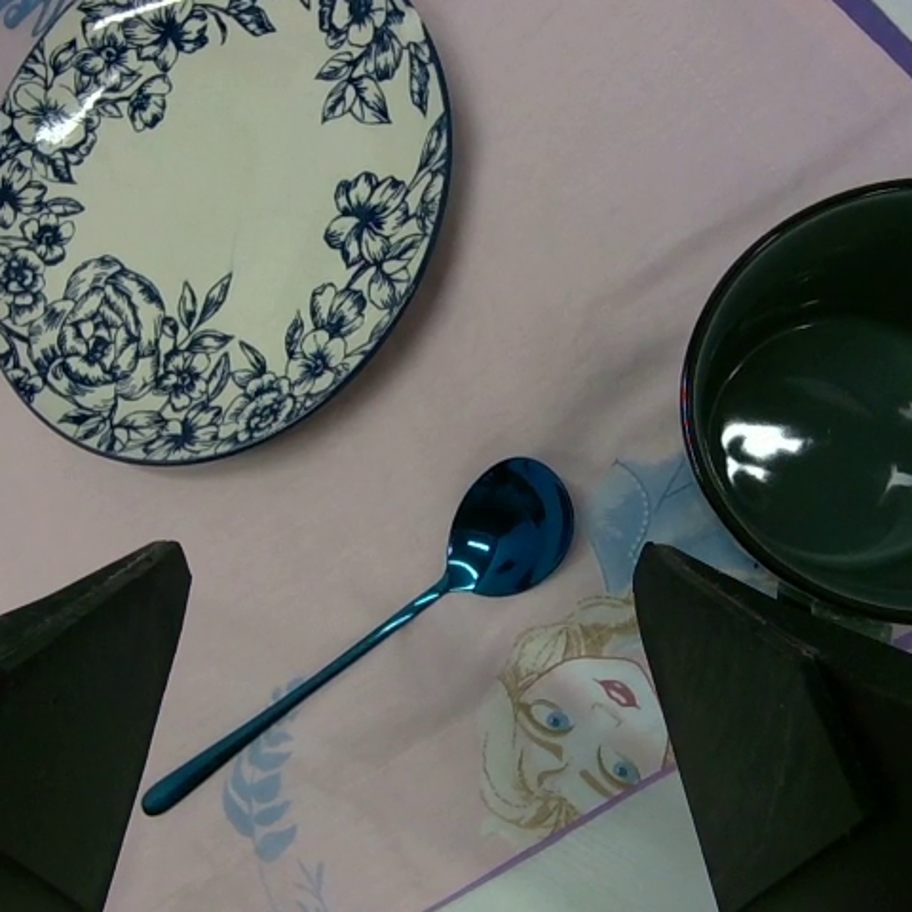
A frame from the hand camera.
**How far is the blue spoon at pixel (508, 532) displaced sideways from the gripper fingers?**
31 millimetres to the right

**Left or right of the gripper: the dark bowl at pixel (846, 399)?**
Right

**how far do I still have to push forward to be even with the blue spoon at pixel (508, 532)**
Approx. 52 millimetres

